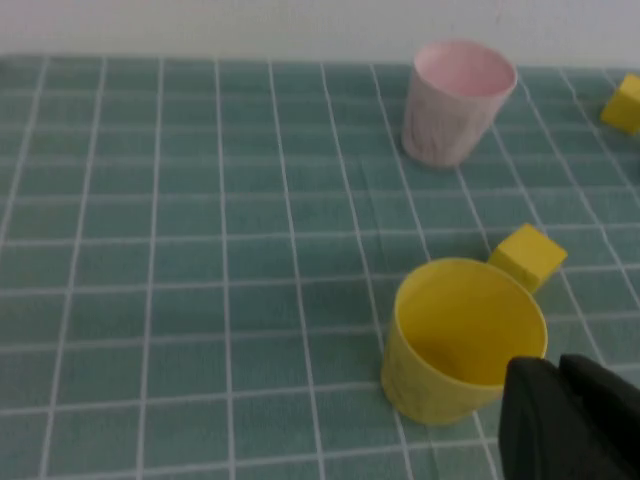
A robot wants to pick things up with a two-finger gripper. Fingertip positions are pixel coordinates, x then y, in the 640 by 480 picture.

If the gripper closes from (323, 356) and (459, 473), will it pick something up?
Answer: No

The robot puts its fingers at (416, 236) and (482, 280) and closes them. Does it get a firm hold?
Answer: No

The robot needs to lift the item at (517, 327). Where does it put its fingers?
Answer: [[382, 307], [532, 389]]

